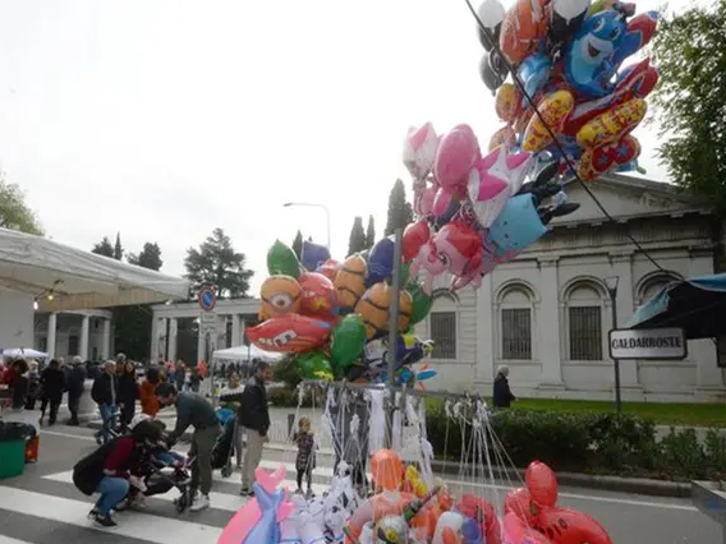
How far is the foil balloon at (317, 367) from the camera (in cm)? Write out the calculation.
Edge pixels: (295, 365), (331, 365)
Real size ≈ 26.9 cm
Size in the image = 331 - 295 = 36 px
Focal length ≈ 530 px
Depth = focal length * real size / size in the image = 530 * 26.9 / 36 = 396.0 cm
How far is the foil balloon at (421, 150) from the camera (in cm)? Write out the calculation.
Edge pixels: (428, 121), (413, 178)
Real size ≈ 40.5 cm
Size in the image = sqrt((428 - 413)^2 + (178 - 121)^2) = 59 px
Depth = focal length * real size / size in the image = 530 * 40.5 / 59 = 363.8 cm
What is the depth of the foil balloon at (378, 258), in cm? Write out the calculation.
Edge pixels: (381, 238), (380, 282)
Real size ≈ 34.0 cm
Size in the image = sqrt((381 - 380)^2 + (282 - 238)^2) = 44 px
Depth = focal length * real size / size in the image = 530 * 34.0 / 44 = 409.5 cm
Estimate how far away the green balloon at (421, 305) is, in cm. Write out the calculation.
Edge pixels: (415, 285), (414, 325)
Real size ≈ 31.9 cm
Size in the image = sqrt((415 - 414)^2 + (325 - 285)^2) = 40 px
Depth = focal length * real size / size in the image = 530 * 31.9 / 40 = 422.7 cm
